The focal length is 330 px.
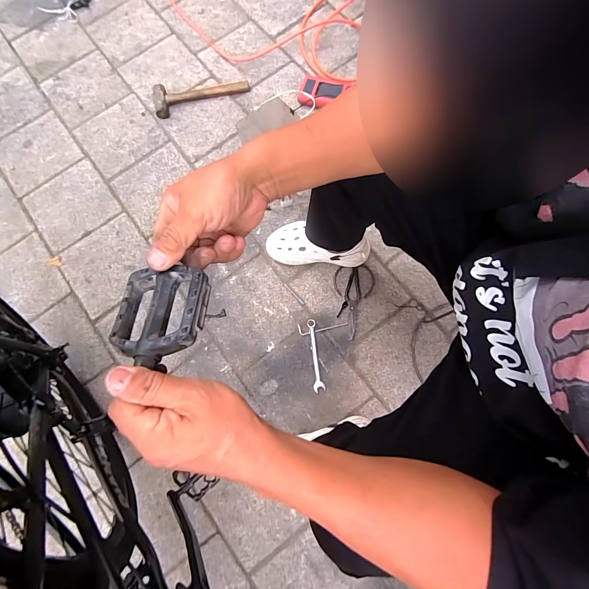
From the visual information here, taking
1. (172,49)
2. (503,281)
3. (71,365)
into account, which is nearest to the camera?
(503,281)

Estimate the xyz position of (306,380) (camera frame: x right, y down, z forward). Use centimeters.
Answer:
(3.2, 22.7, 85.7)

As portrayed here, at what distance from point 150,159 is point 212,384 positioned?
1005 mm

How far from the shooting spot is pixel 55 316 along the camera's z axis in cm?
92.6

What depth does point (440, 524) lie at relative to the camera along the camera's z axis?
0.242m

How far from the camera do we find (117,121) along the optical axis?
42.53 inches

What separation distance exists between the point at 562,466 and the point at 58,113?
1.525m

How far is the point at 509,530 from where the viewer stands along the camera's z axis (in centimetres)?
23.3

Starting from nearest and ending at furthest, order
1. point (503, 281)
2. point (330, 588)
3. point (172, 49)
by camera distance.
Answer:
point (503, 281), point (330, 588), point (172, 49)

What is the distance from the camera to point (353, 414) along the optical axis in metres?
0.826

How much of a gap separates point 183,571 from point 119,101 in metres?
1.379

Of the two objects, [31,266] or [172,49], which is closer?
[31,266]

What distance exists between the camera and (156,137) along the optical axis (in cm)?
106.2

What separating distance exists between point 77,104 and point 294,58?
2.457ft

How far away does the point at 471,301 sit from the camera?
403 mm

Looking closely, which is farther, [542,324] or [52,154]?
[52,154]

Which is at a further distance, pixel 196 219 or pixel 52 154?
pixel 52 154

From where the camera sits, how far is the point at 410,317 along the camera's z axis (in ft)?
2.881

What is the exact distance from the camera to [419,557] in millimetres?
242

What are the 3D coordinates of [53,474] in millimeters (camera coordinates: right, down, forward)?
(-318, 239, 431)

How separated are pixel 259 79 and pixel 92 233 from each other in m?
0.737

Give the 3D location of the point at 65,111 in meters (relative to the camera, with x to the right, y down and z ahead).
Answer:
(-0.769, -0.612, 1.092)

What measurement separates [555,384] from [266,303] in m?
0.725
